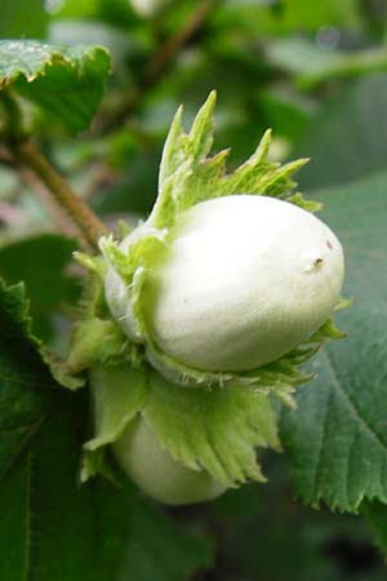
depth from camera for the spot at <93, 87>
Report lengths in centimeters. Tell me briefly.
It's 14 centimeters away.
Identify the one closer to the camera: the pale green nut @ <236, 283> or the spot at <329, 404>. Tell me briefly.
The nearer one is the pale green nut @ <236, 283>.
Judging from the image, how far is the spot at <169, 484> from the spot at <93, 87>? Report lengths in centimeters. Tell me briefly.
Roughly 4 centimeters in a straight line.
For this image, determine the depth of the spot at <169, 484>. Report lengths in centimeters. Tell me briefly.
Roughly 13 centimeters from the viewpoint.
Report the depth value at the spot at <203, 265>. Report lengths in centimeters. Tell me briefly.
It's about 12 centimeters away.
